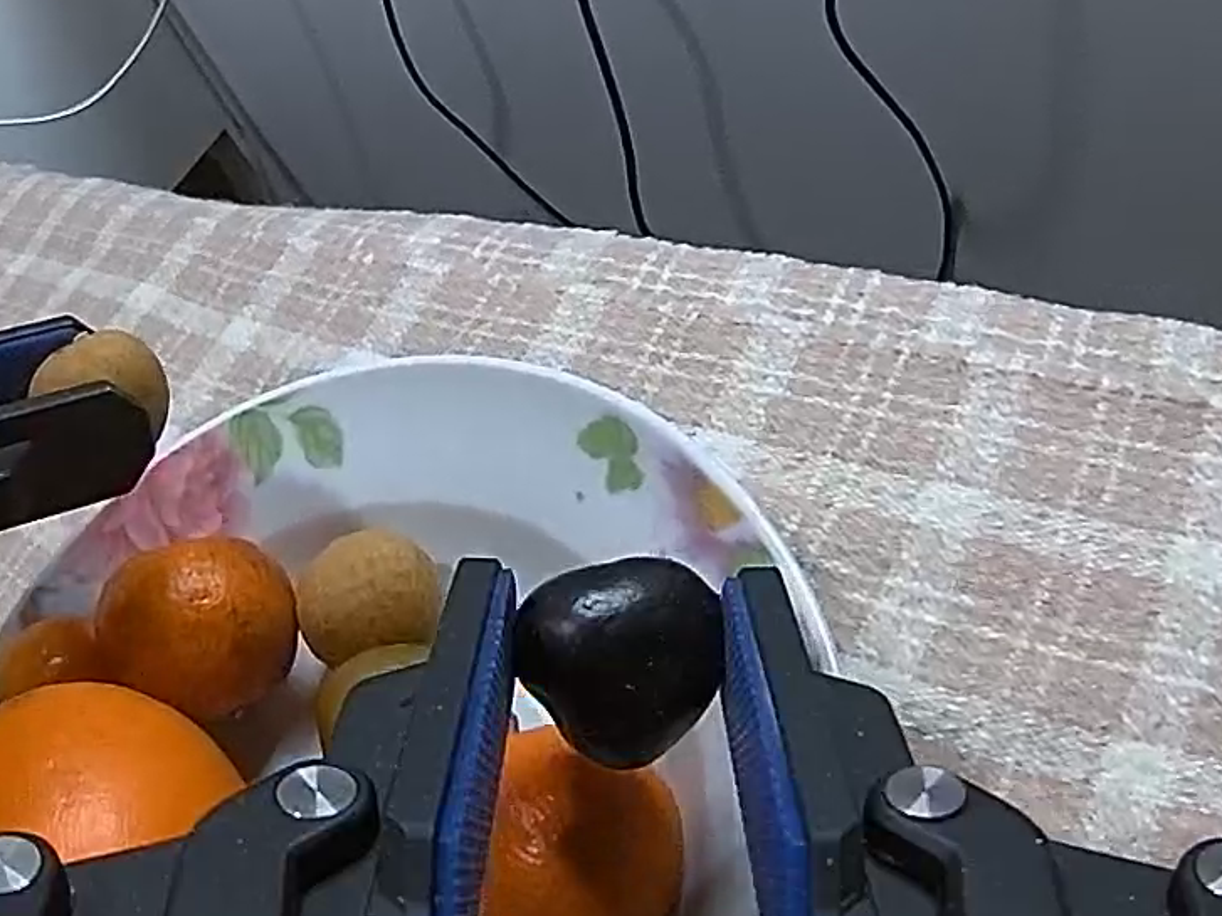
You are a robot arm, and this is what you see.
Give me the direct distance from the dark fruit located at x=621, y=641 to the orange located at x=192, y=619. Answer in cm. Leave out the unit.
9.0
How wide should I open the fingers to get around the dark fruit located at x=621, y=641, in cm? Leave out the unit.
2.4
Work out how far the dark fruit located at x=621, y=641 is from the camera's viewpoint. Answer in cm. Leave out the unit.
11.3
